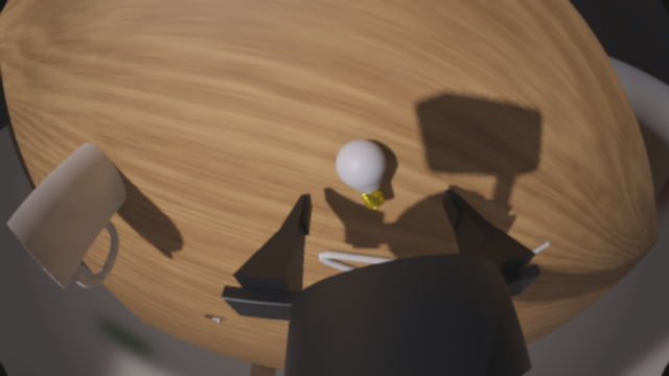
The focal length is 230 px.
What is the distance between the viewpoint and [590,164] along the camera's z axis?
113 mm

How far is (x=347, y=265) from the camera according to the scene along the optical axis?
18.9 centimetres

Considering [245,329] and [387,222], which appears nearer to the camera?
[387,222]

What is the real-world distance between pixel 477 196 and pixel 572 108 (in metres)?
0.097

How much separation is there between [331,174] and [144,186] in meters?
0.157

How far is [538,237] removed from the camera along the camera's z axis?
16.8 cm

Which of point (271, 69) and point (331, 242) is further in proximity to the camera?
point (331, 242)

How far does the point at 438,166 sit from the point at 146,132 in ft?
0.624

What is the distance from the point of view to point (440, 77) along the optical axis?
0.097 meters

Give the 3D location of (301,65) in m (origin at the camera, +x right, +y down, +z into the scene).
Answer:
(-0.015, -0.057, 0.098)

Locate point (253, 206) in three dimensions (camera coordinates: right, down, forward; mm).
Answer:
(-56, 13, 155)

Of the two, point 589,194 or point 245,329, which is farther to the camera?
point 245,329

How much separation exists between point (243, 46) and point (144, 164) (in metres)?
0.121

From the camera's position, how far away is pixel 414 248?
176 mm

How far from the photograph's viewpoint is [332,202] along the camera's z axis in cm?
14.9

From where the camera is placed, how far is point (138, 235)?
0.198 m

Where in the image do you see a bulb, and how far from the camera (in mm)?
(363, 169), 104 mm

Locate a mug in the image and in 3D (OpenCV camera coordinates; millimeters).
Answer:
(87, 215), at (-191, 21, 107)

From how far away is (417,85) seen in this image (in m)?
0.100
